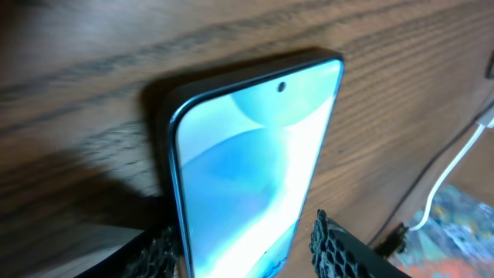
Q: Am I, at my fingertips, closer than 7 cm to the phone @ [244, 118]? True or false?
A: True
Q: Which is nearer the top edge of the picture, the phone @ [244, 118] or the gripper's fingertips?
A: The phone @ [244, 118]
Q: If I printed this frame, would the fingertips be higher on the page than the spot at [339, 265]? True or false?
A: True
